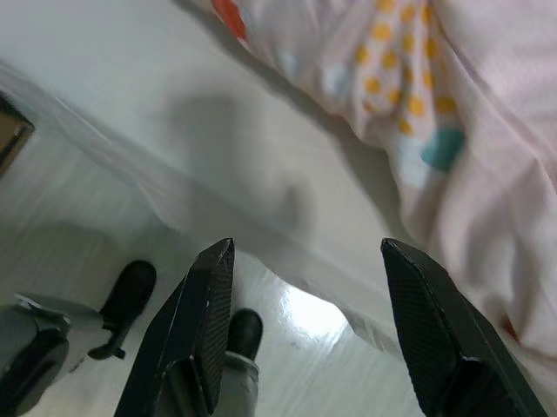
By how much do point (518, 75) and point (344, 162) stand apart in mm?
128

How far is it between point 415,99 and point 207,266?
108 millimetres

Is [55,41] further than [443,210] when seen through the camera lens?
Yes

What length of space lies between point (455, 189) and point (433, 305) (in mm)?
83

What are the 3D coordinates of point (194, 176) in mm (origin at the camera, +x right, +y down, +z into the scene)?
(-60, -19, 247)

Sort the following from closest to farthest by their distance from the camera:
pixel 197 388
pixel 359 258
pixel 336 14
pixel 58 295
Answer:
1. pixel 197 388
2. pixel 336 14
3. pixel 359 258
4. pixel 58 295

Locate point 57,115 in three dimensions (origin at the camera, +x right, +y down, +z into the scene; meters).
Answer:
(-0.191, -0.076, 0.296)

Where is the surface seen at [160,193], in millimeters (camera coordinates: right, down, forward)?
(-97, -8, 286)

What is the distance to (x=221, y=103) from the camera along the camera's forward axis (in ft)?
0.818

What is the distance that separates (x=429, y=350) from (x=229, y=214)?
18.8cm

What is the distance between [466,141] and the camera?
0.435 feet

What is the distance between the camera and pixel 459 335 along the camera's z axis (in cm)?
6.9

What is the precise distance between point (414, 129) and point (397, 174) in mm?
24

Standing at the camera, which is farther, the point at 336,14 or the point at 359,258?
the point at 359,258

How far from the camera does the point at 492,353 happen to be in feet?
0.218

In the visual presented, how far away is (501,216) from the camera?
0.446ft

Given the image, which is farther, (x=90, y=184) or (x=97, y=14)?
(x=90, y=184)

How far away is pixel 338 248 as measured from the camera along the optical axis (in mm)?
234

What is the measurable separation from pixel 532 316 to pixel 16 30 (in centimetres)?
39.0

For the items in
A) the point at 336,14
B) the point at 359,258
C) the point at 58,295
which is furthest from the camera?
the point at 58,295

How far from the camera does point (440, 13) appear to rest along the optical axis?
124 millimetres

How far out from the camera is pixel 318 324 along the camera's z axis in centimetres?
68.7

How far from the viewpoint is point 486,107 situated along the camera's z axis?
0.120m
